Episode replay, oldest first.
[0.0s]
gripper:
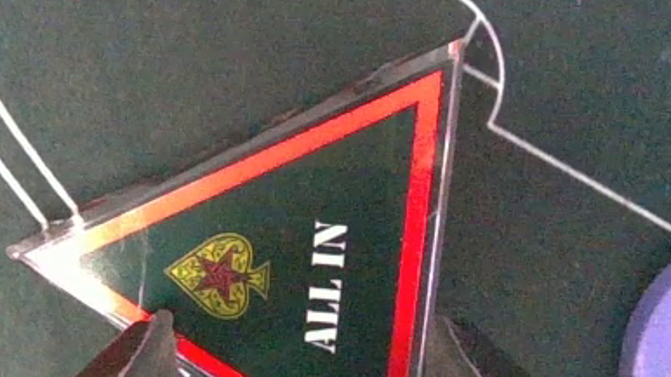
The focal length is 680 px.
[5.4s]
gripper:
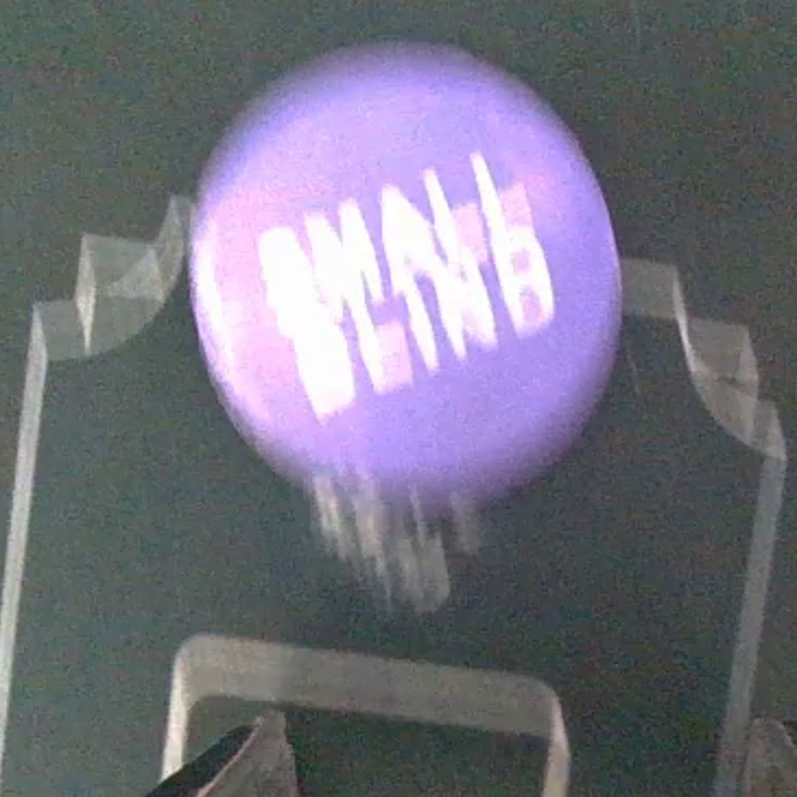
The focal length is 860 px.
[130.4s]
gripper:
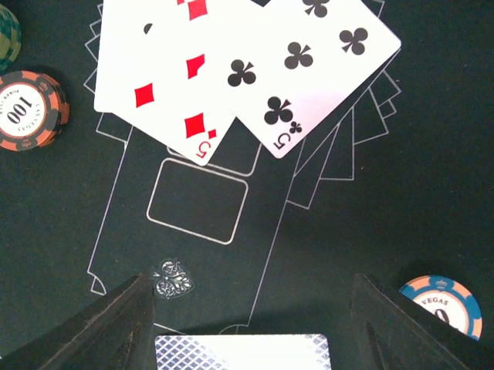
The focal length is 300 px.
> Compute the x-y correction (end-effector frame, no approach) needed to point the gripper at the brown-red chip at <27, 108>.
Shift 11.1 cm to the left and 4.2 cm up.
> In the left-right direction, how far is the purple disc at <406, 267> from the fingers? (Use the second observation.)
For the purple disc at <406, 267>: 1.3 cm to the left.
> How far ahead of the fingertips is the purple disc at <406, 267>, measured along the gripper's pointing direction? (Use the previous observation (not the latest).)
2.2 cm from the fingertips.
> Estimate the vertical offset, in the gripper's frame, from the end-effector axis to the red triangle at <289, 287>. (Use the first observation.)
Around 0.9 cm up, I think.
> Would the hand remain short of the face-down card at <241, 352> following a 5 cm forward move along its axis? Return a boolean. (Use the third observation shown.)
false
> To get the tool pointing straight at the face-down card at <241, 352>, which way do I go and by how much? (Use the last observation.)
Shift 0.4 cm to the left and 6.5 cm down.
